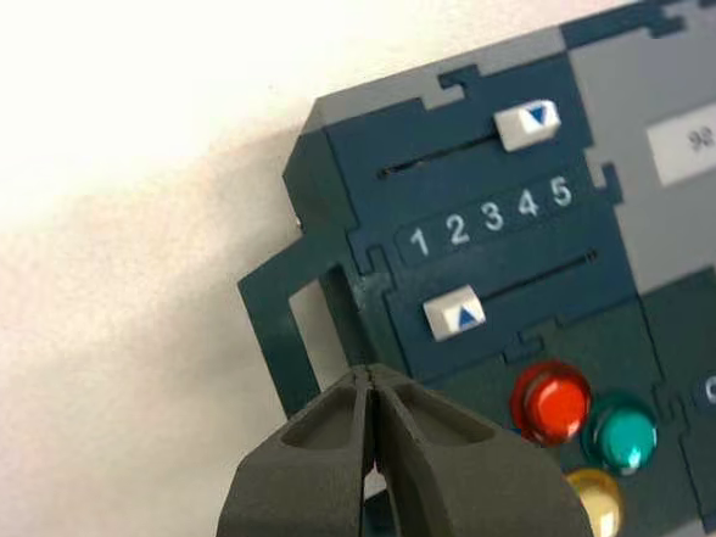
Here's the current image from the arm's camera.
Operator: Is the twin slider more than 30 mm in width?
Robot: no
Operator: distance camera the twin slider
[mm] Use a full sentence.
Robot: In this image, the depth of the twin slider is roughly 184 mm.
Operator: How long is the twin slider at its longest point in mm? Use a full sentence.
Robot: The real-world length of the twin slider comes to approximately 21 mm.
